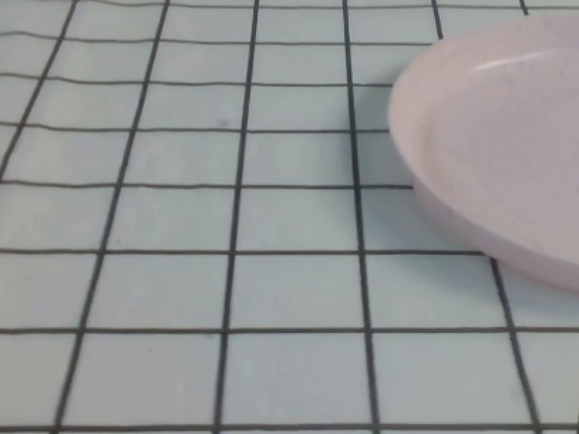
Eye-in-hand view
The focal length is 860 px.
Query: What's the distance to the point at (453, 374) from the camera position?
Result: around 0.271 m
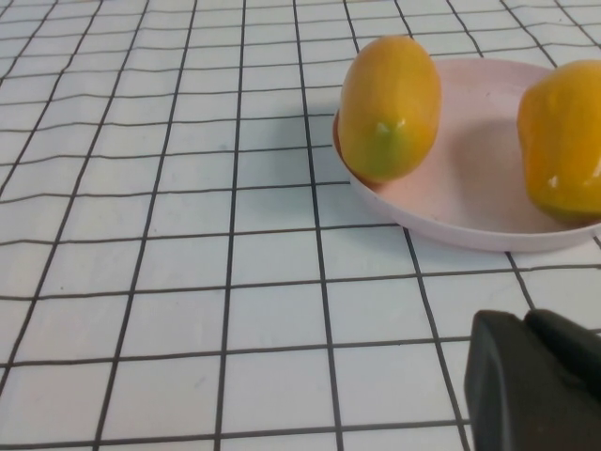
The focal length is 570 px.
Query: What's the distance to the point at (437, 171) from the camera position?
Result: around 0.341 m
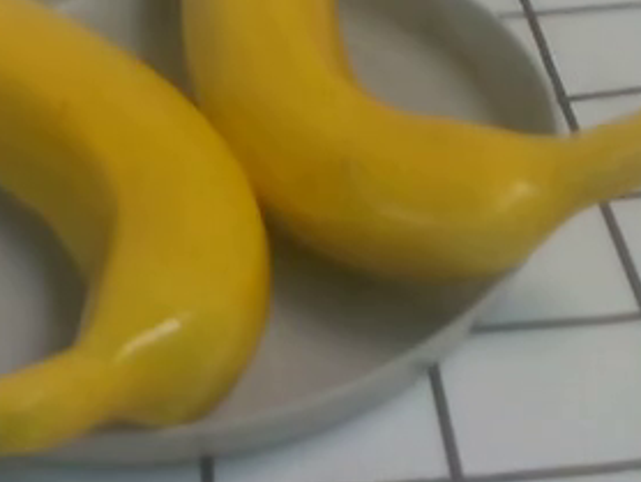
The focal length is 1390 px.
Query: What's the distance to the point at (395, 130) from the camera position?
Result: around 0.294 m
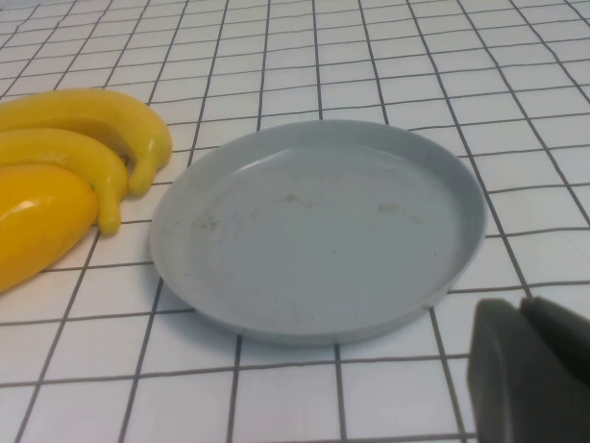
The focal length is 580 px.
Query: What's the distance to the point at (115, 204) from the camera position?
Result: around 0.376 m
